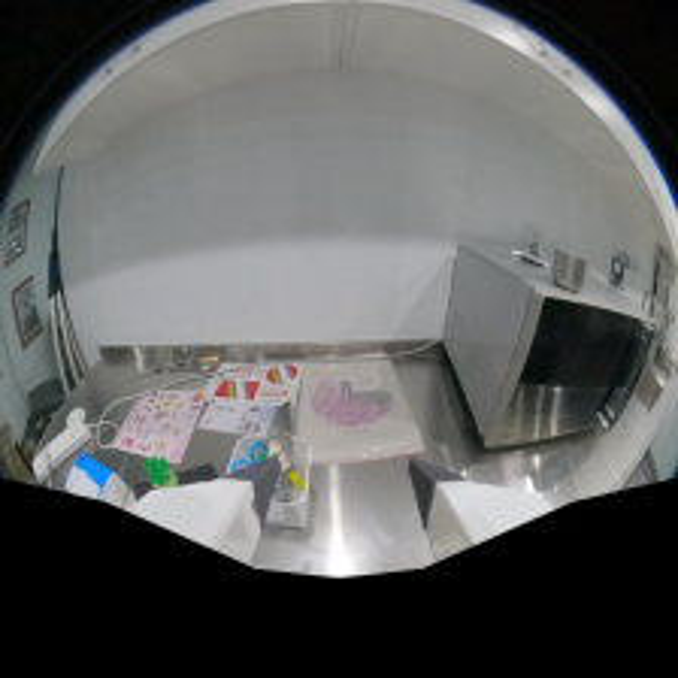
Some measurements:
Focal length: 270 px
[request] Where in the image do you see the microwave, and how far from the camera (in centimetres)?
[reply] 552,355, 45.2 cm
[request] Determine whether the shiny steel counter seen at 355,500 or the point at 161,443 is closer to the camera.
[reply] the shiny steel counter seen at 355,500
